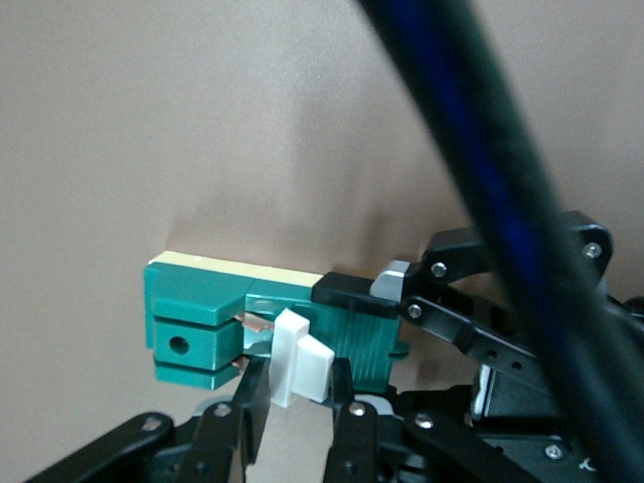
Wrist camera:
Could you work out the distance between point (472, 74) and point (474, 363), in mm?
Close to 139 mm.
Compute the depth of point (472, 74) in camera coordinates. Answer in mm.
That's 117 mm.
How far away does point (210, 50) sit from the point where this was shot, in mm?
Maybe 166 mm.
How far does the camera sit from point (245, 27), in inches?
Estimated at 6.4 in.
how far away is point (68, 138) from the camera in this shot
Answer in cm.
It's roughly 18.5 cm from the lens.
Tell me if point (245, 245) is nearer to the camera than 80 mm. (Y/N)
N.
